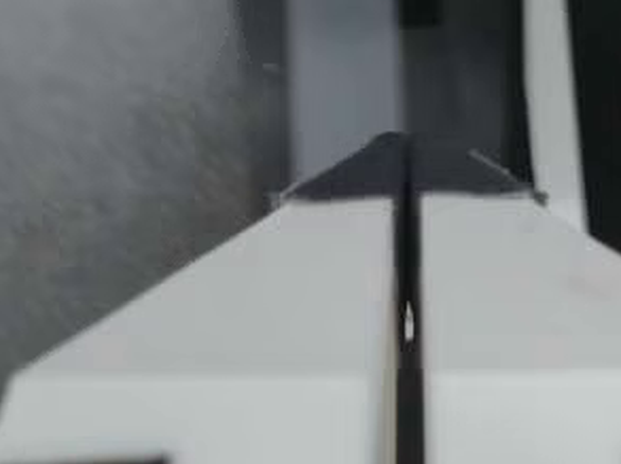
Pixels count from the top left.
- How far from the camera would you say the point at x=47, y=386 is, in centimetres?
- Maybe 6.9 cm.
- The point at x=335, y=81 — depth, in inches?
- 9.7 in.
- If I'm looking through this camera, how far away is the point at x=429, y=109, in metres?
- Its depth is about 0.247 m.
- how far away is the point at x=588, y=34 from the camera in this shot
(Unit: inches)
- Close to 10.9 in.
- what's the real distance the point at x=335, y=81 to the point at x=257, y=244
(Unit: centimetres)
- Best guess: 15.8 cm.
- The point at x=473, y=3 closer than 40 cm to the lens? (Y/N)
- Y.
